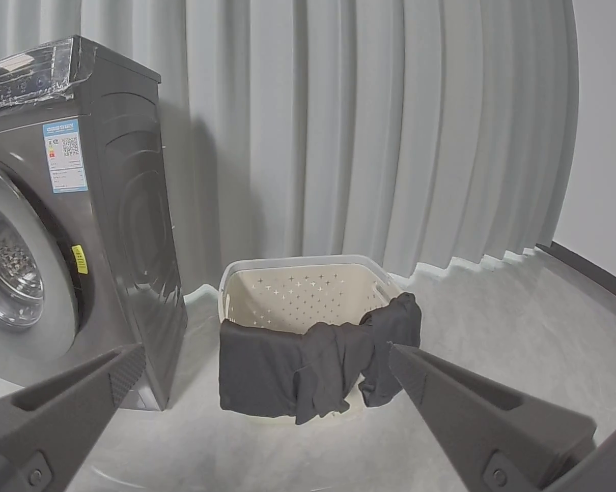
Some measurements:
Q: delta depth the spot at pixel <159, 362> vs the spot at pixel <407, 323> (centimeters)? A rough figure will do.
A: Along the optical axis, the spot at pixel <159, 362> is offset behind the spot at pixel <407, 323> by 8 cm.
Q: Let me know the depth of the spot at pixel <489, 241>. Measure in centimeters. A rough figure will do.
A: The camera depth at the spot at pixel <489, 241> is 137 cm.
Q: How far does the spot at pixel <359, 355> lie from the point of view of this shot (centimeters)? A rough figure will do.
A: In this image, the depth of the spot at pixel <359, 355> is roughly 49 cm.
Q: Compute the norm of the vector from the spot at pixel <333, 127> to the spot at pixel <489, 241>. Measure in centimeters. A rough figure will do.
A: Between the spot at pixel <333, 127> and the spot at pixel <489, 241>, the distance is 112 cm.
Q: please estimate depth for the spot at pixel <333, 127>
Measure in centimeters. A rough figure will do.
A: The spot at pixel <333, 127> is at a depth of 87 cm.
